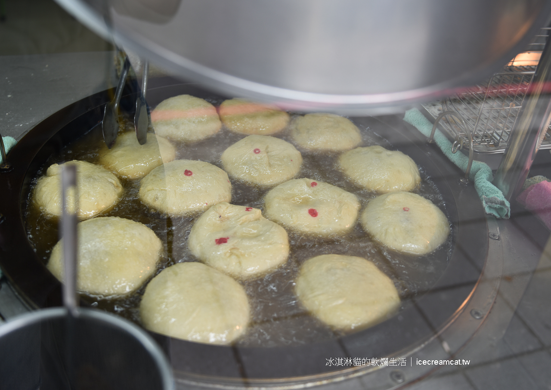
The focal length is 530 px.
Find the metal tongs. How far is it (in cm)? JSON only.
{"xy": [113, 110], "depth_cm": 65.9}
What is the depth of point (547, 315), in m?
0.49
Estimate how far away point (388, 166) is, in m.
0.70
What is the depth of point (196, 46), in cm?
27.7
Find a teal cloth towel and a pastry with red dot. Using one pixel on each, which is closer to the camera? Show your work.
Teal cloth towel: at (461, 161), depth ≈ 66.7 cm
Pastry with red dot: at (238, 240), depth ≈ 58.9 cm
Depths: 58.9 < 66.7
Answer: pastry with red dot
